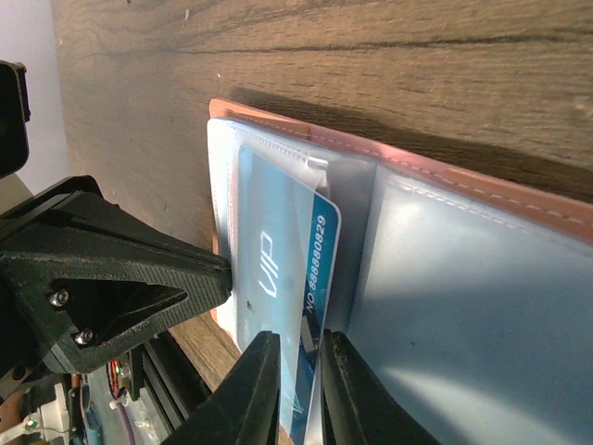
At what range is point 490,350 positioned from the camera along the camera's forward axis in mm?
70

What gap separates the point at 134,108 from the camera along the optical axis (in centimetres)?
24.7

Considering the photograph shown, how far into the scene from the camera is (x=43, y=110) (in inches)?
21.50

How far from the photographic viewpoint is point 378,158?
0.289 ft

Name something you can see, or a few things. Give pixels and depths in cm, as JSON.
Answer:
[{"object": "salmon-pink card holder", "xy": [445, 171], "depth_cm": 7.7}, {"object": "light-blue credit card", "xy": [277, 270], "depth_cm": 10.6}]

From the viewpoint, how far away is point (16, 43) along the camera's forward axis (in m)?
0.505

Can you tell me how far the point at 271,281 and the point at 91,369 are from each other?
3.96 inches

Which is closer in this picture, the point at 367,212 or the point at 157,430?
the point at 367,212

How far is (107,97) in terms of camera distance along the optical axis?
0.303 meters

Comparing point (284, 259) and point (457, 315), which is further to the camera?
point (284, 259)

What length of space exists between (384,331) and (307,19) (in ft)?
0.295

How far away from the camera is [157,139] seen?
219 millimetres

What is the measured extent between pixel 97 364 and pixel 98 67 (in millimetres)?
270

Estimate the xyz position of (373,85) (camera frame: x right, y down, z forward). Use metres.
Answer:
(0.020, -0.034, 0.090)

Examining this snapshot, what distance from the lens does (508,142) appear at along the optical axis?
68mm

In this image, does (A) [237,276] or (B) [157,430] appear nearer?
(A) [237,276]

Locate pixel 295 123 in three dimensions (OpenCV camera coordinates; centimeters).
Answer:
(0.0, -3.0, 11.1)
